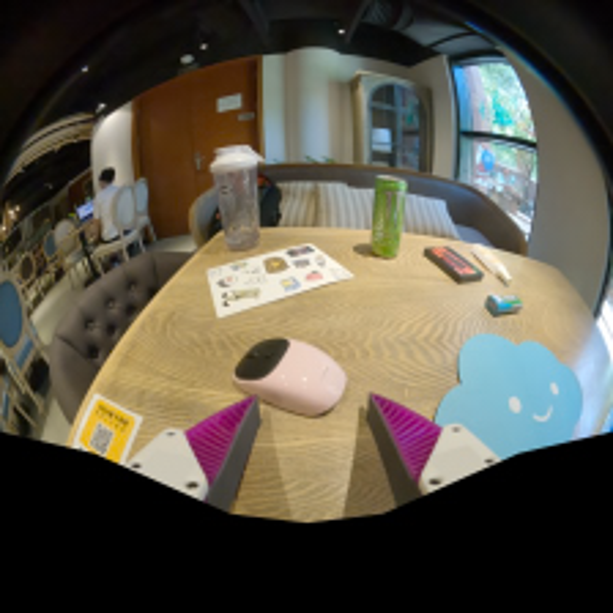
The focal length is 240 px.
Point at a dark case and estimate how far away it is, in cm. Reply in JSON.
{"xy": [452, 264], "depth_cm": 38.4}
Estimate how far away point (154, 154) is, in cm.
223.6
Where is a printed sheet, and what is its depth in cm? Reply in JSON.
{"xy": [277, 272], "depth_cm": 39.6}
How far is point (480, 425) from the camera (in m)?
0.158
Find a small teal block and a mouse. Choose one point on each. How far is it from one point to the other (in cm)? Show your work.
Small teal block: pixel (504, 305), depth ~ 27.7 cm
Mouse: pixel (291, 373), depth ~ 19.5 cm
Difference across the image ~ 32.9 cm
Depth difference = 27.7 - 19.5 = 8.2 cm
Total distance = sqrt(difference across the image**2 + depth difference**2) = sqrt(32.9**2 + 8.2**2) = 33.9 cm
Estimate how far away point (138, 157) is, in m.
2.143
